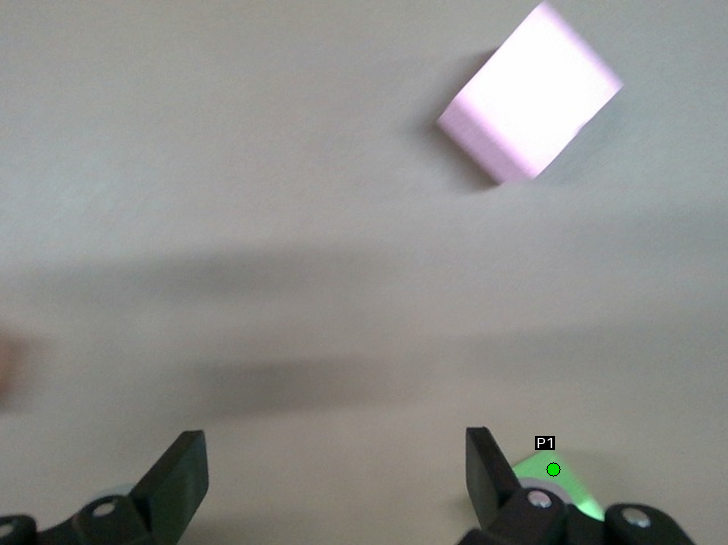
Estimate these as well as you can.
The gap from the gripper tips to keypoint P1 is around 8.1 inches.
